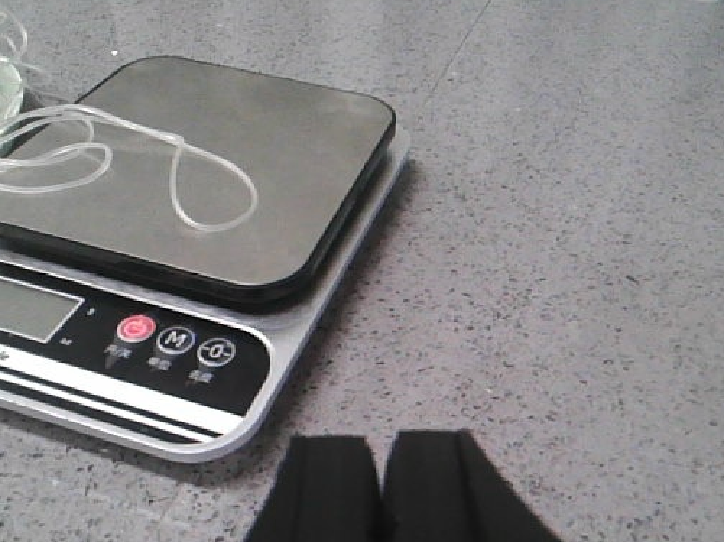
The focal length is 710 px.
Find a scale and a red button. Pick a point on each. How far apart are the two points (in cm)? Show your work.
Scale: pixel (74, 310), depth ≈ 24.4 cm
Red button: pixel (135, 328), depth ≈ 23.8 cm
Gap in the image plane ≈ 2.3 cm
Depth gap = 24.4 − 23.8 = 0.6 cm
Distance = √(gap in the image plane² + depth gap²) = √(2.3² + 0.6²) = 2.4 cm
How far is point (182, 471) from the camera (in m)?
0.22
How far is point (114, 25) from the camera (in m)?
0.47
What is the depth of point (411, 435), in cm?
10.8
